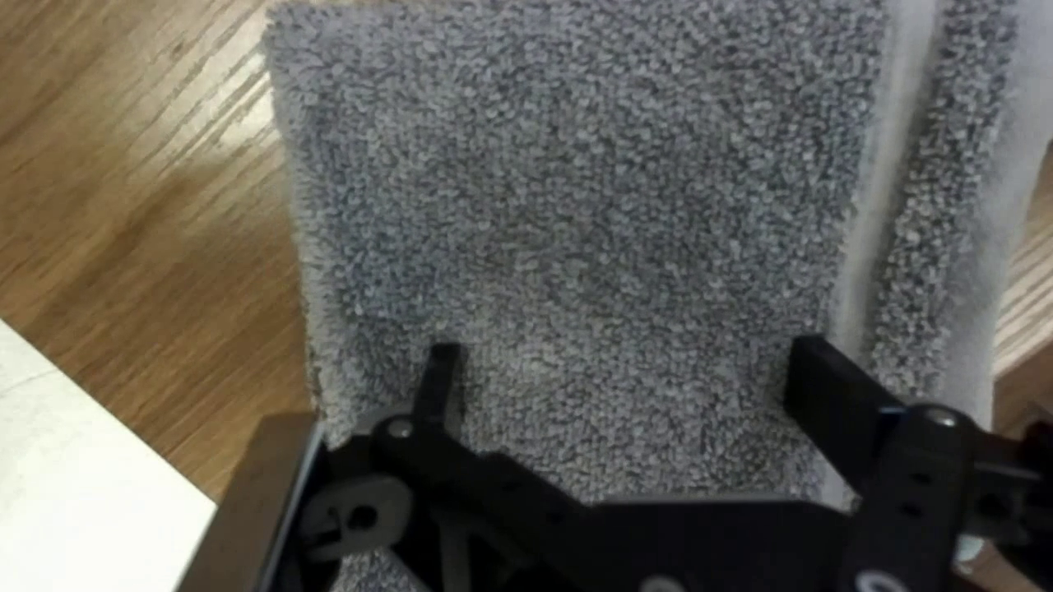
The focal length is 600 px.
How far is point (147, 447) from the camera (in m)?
0.17
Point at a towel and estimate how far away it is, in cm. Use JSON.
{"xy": [627, 187], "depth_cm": 15.3}
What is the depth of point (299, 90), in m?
0.15
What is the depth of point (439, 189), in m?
0.15
